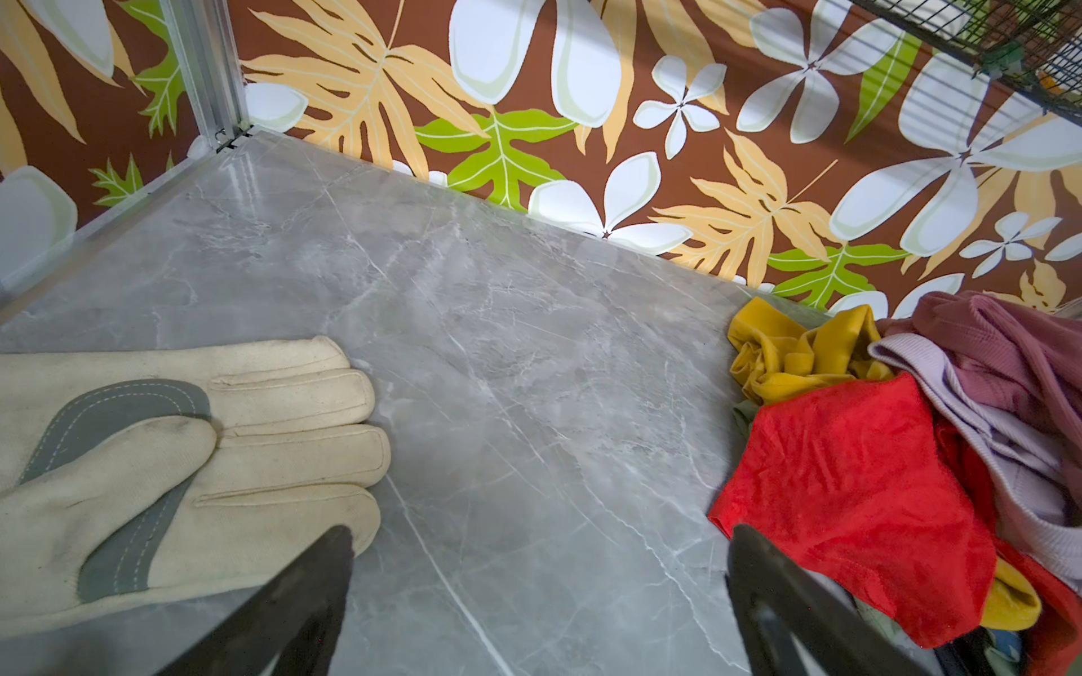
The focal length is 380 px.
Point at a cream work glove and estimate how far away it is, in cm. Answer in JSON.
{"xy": [133, 522], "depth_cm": 18.0}
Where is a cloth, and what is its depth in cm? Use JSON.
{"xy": [790, 360], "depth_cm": 37.0}
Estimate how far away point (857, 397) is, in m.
0.281
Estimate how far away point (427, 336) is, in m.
0.316
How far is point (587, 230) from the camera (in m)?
0.532
